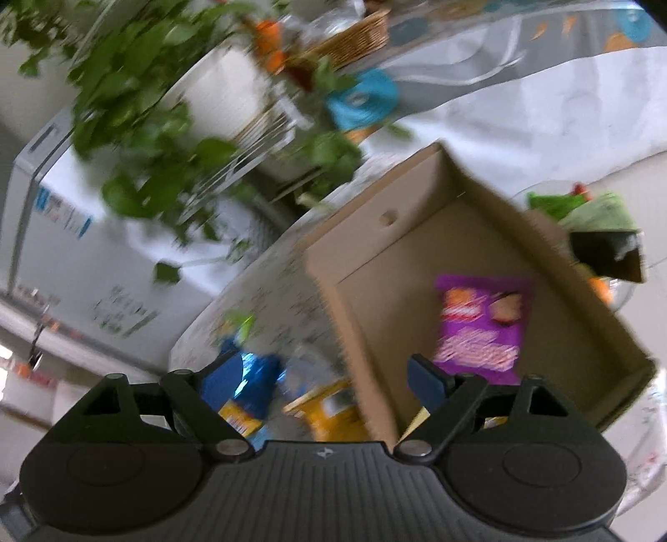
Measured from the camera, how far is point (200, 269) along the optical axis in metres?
0.54

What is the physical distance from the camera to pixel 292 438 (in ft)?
1.05

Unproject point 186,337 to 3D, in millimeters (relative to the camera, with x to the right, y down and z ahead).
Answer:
(-279, 107, 577)

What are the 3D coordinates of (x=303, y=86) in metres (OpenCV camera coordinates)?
(-0.033, -0.319, 0.423)

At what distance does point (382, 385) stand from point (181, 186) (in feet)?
1.07

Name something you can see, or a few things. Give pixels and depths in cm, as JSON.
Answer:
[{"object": "open cardboard box", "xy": [354, 250], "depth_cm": 34.3}, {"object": "purple snack packet", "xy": [483, 325], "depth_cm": 21.9}]

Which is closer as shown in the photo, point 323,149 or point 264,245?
point 323,149

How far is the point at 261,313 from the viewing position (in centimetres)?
46.5

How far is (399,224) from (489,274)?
0.12 metres

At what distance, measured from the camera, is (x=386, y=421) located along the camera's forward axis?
0.773 ft

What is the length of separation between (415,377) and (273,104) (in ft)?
1.37

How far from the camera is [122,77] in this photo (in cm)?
22.4

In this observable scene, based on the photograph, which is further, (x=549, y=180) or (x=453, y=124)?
(x=549, y=180)

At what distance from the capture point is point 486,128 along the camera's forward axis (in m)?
0.42

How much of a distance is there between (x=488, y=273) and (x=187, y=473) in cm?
29.4

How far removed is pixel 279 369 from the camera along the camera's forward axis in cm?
36.8

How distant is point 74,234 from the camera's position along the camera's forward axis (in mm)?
384

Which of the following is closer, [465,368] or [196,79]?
[465,368]
